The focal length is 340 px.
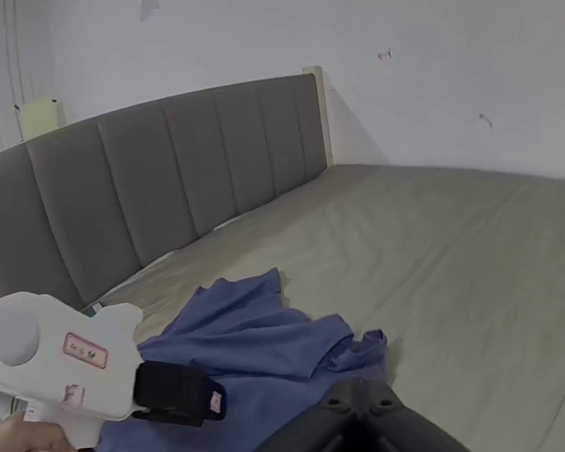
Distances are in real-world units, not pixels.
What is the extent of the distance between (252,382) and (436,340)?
23.0 centimetres

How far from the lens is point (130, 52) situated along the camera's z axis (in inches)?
75.43

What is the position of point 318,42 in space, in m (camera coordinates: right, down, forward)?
(0.104, -0.676, 1.138)

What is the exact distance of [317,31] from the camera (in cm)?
112.0

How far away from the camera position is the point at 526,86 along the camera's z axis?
0.754m

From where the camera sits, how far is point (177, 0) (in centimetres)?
149.4

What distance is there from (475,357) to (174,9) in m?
1.941

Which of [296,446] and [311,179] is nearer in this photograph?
[296,446]

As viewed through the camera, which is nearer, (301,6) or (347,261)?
(347,261)

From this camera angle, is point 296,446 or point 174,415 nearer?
point 296,446

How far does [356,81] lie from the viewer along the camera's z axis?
3.644 feet

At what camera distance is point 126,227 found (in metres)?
0.704

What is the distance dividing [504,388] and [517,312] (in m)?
0.134

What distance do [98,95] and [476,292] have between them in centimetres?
293.1

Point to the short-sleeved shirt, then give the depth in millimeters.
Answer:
(255, 351), 419 millimeters

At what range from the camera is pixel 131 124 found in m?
0.685

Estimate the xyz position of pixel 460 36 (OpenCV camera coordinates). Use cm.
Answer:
(50.2, -58.3, 82.4)

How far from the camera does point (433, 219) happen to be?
678 mm
